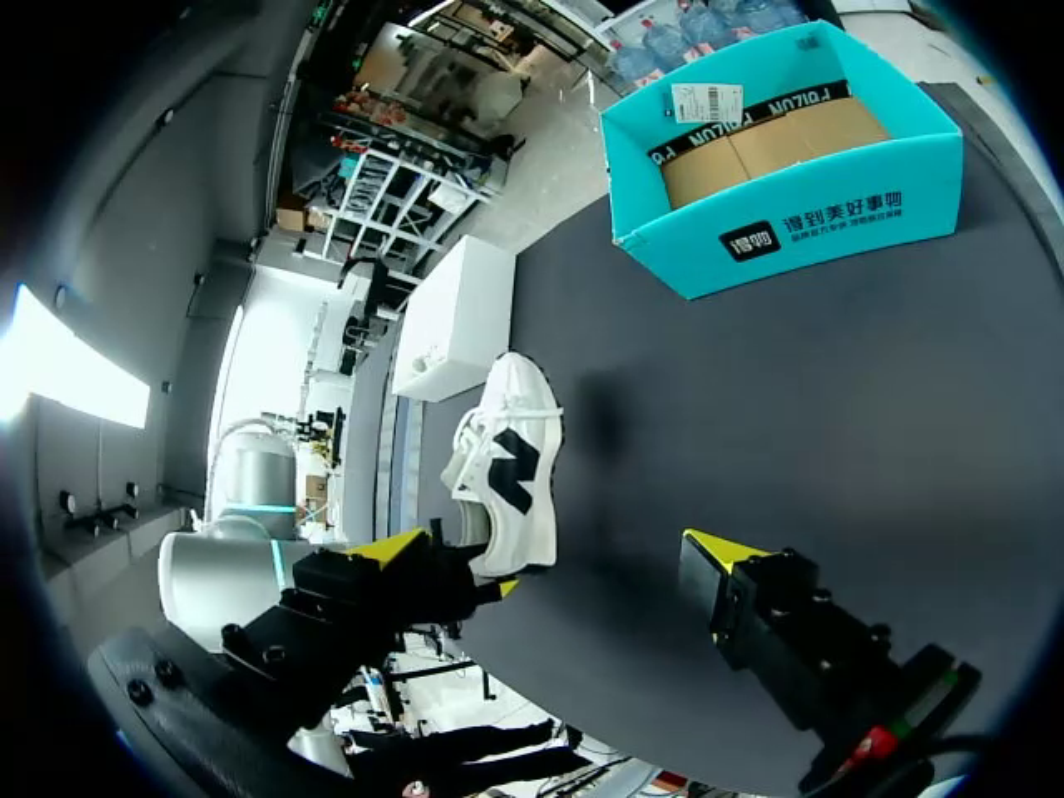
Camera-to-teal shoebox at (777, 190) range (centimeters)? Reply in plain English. The camera is 21.2 cm from the teal shoebox at (777, 190).
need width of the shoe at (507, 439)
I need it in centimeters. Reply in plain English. Probably around 12.6 cm.
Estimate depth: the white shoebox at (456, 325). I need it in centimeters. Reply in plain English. 64.4 cm or so.
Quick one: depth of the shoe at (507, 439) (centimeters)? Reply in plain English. It's 40.2 cm away.
